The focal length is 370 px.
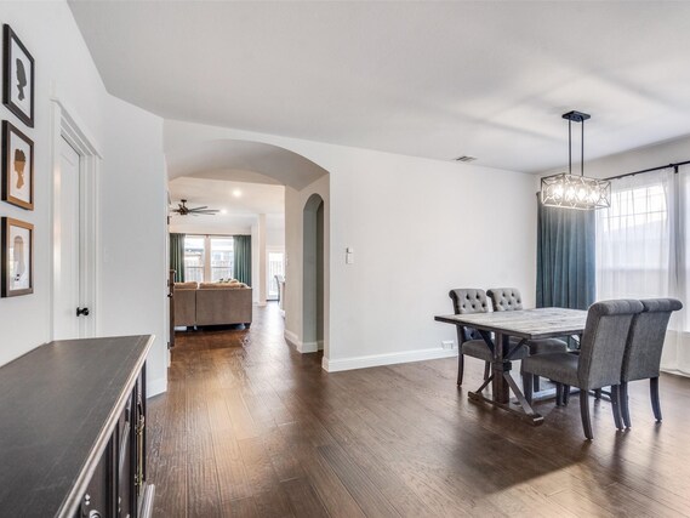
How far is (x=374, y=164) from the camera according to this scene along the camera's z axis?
4395 mm

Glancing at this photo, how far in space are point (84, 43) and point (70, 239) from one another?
120 centimetres

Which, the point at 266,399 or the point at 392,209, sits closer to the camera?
the point at 266,399

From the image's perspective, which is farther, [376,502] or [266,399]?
[266,399]

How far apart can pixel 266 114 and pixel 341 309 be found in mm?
2189

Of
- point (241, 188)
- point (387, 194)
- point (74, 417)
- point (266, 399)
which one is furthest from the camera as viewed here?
point (241, 188)

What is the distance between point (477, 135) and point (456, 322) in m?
1.98

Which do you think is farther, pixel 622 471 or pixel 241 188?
pixel 241 188

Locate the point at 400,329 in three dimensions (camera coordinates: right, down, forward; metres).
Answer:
(0.69, 0.87, 4.52)

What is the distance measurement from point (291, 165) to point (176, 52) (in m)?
2.13

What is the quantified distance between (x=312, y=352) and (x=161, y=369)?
201 centimetres

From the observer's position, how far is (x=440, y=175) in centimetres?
481

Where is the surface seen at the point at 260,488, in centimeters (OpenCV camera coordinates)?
(-46, 124, 198)

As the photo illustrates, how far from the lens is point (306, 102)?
305 cm

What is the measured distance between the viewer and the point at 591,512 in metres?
1.77

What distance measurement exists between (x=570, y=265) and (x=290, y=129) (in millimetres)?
4005

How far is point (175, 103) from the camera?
3.06 meters

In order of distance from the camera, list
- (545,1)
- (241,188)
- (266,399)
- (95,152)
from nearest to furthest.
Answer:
(545,1), (95,152), (266,399), (241,188)

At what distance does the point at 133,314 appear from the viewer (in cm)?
314

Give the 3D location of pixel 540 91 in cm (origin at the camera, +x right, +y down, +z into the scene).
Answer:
(151, -129, 281)

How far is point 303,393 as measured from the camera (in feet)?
11.1

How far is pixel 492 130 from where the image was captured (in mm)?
3678

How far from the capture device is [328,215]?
165 inches
